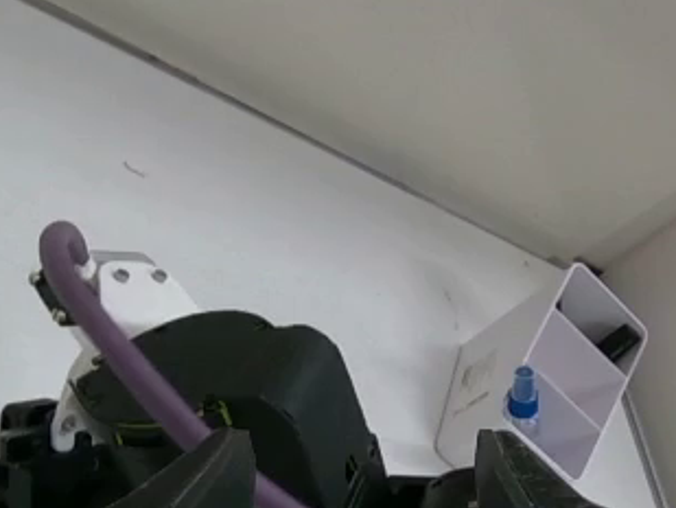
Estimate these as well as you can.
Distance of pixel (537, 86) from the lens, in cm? 81 cm
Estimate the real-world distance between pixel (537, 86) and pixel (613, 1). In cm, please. 10 cm
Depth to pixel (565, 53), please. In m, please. 0.78 m
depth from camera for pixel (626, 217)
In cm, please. 100 cm
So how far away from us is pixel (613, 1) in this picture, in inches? 29 in
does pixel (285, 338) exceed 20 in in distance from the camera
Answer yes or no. no
